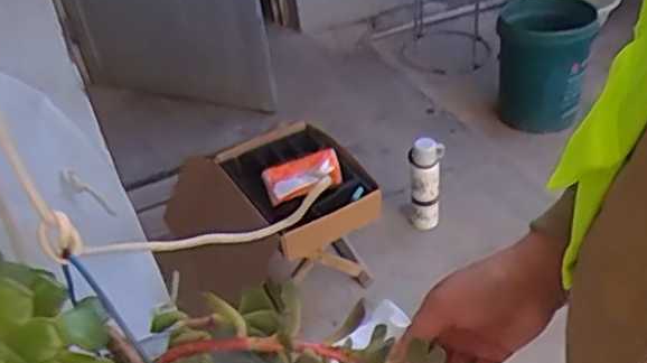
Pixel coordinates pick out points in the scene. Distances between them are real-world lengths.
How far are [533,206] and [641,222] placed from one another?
2.159 metres

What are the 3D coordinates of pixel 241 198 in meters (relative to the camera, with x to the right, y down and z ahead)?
(-0.225, 0.052, 2.003)

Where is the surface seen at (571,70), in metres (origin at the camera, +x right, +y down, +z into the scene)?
(0.830, -0.368, 2.430)

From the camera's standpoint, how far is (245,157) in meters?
1.899

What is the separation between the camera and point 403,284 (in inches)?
79.93

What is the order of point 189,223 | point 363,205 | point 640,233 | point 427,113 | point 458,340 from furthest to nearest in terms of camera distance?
point 427,113
point 189,223
point 363,205
point 458,340
point 640,233

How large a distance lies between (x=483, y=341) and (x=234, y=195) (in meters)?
1.481

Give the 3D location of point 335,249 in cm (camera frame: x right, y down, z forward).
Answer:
(3.2, 17.9, 187.9)

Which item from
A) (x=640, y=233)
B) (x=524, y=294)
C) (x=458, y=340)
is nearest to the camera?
(x=640, y=233)

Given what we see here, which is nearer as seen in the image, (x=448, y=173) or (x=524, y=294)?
(x=524, y=294)

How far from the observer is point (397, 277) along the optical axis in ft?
6.602

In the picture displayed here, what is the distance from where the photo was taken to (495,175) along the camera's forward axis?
2301 mm

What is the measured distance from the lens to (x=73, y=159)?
346 mm

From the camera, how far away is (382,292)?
77.43 inches

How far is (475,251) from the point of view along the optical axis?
2.233 m

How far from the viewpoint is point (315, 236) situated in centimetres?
165.0

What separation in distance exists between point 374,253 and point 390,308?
140.0cm

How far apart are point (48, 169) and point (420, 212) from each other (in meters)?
1.821

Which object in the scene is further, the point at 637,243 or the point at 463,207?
the point at 463,207

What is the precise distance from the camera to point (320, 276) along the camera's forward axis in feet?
6.138

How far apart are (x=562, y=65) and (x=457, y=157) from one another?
488mm

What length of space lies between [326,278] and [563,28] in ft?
4.119
